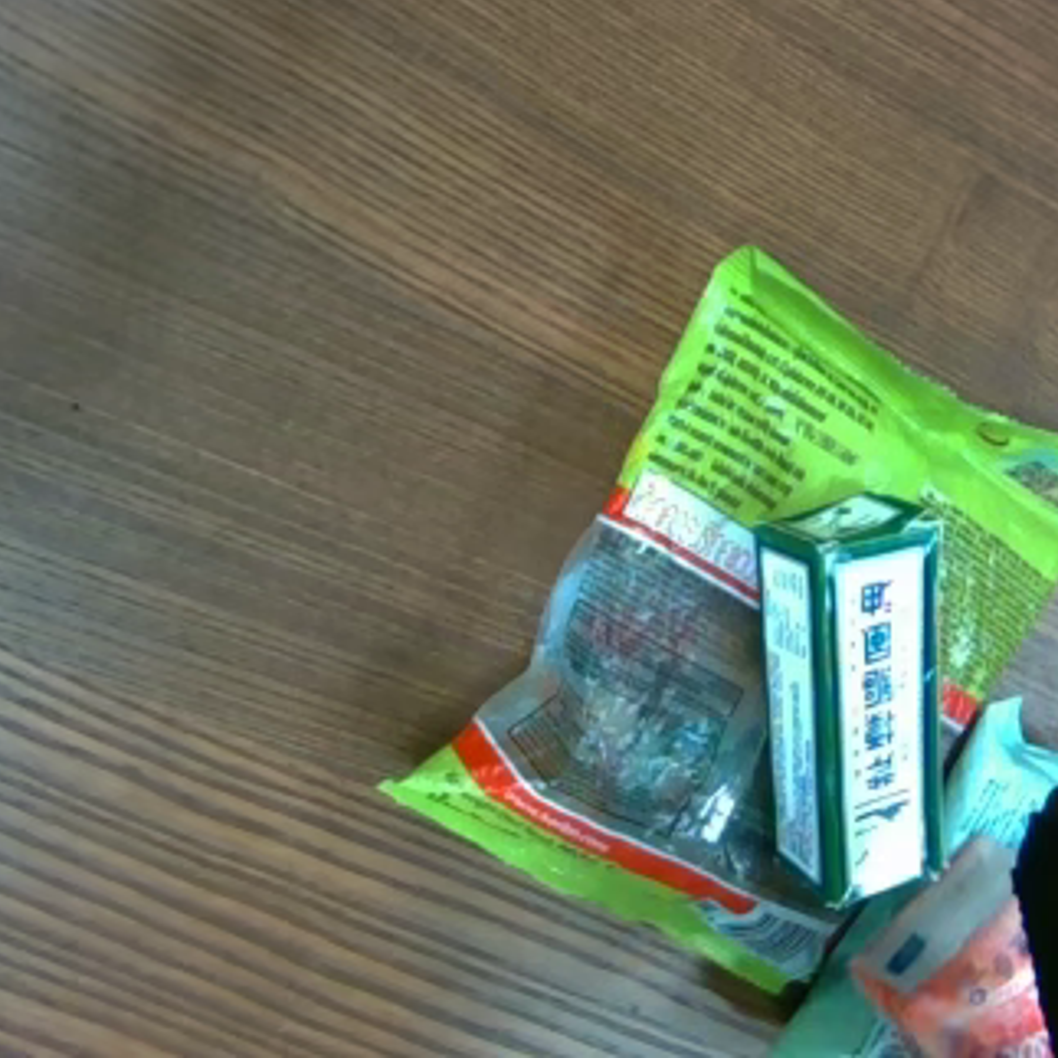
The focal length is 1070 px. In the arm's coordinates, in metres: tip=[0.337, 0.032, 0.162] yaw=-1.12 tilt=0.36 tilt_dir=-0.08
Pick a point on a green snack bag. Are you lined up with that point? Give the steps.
Green snack bag: pixel (604, 777)
Spot straight below the gripper: (363, 505)
Error right in the picture ≈ 0.054 m
Error up in the picture ≈ -0.061 m
Picture right, in the arm's axes = (cos(yaw), sin(yaw)) = (cos(-1.12), sin(-1.12)) = (0.436, -0.900)
Picture up, in the arm's axes = (-sin(yaw), cos(yaw)) = (0.900, 0.436)
Move = error right × picture right + error up × picture up = 0.054 × (0.436, -0.900) + (-0.061) × (0.900, 0.436) = (-0.031, -0.075) m
Target = tip + move = (0.337, 0.032) + (-0.031, -0.075) = (0.306, -0.043) m
Distance to move = √((-0.031)² + (-0.075)²) = 0.081 m
Lined up (within 0.02 m)? 0.081 ≥ 0.02, so no
